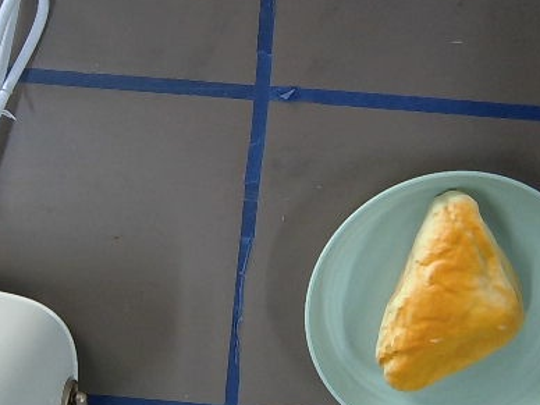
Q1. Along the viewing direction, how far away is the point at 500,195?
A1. Along the camera's viewing axis, the point at 500,195 is 44.1 cm out.

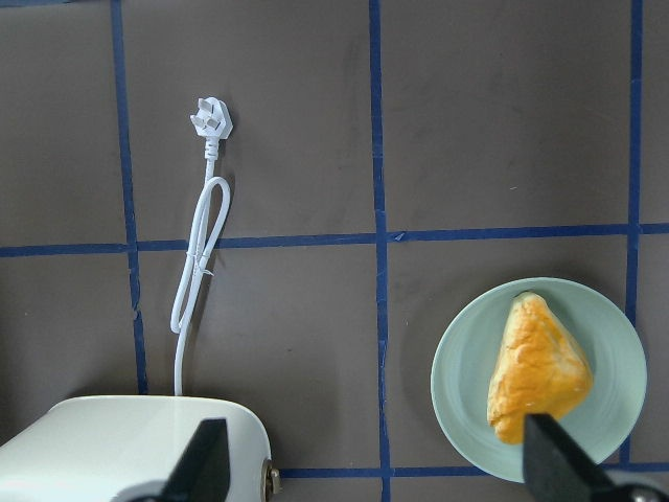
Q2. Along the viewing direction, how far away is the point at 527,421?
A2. Along the camera's viewing axis, the point at 527,421 is 14.4 cm out.

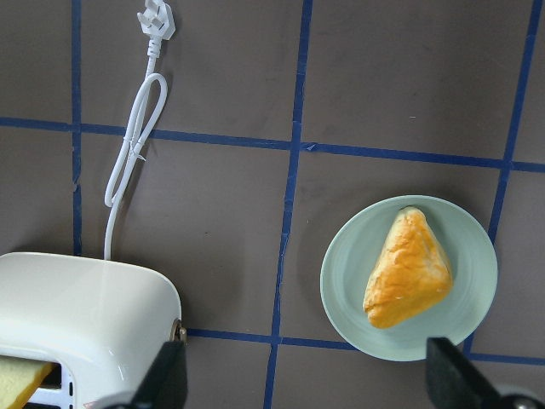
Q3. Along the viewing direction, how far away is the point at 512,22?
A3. Along the camera's viewing axis, the point at 512,22 is 40.9 cm out.

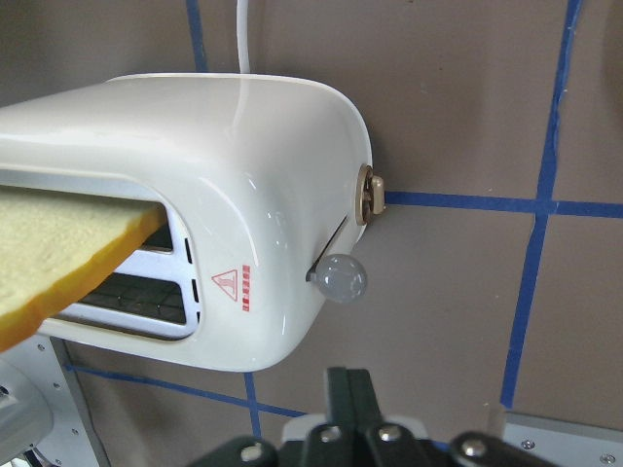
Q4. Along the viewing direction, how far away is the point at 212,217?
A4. Along the camera's viewing axis, the point at 212,217 is 18.9 cm out.

